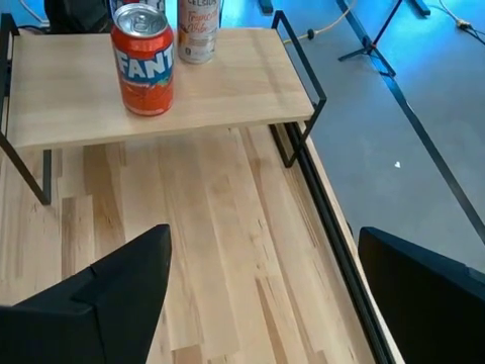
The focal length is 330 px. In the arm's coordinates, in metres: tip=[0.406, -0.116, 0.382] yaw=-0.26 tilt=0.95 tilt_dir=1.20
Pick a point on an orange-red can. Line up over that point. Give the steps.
Orange-red can: pixel (143, 61)
Where the gripper would land: (203, 355)
Gap right in the image ≈ -0.097 m
Gap up in the image ≈ 0.253 m
Image right, in the arm's axes = (cos(yaw), sin(yaw)) = (cos(-0.26), sin(-0.26)) = (0.966, -0.257)
Image up, in the arm's axes = (-sin(yaw), cos(yaw)) = (0.257, 0.966)
Move = gap right × image right + gap up × image up = -0.097 × (0.966, -0.257) + 0.253 × (0.257, 0.966) = (-0.029, 0.269) m
New position = tip + move = (0.406, -0.116) + (-0.029, 0.269) = (0.377, 0.153) m
Length of the move = √((-0.029)² + 0.269²) = 0.271 m
Already lined up (within 0.02 m)? 0.271 ≥ 0.02, so no
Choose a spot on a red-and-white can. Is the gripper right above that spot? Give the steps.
Red-and-white can: pixel (198, 31)
Where the gripper would land: (203, 355)
Gap right in the image ≈ -0.046 m
Gap up in the image ≈ 0.372 m
Image right, in the arm's axes = (cos(yaw), sin(yaw)) = (cos(-0.26), sin(-0.26)) = (0.966, -0.257)
Image up, in the arm's axes = (-sin(yaw), cos(yaw)) = (0.257, 0.966)
Move = gap right × image right + gap up × image up = -0.046 × (0.966, -0.257) + 0.372 × (0.257, 0.966) = (0.051, 0.371) m
New position = tip + move = (0.406, -0.116) + (0.051, 0.371) = (0.457, 0.255) m
Length of the move = √(0.051² + 0.371²) = 0.374 m
Lined up (within 0.02 m)? 0.374 ≥ 0.02, so no
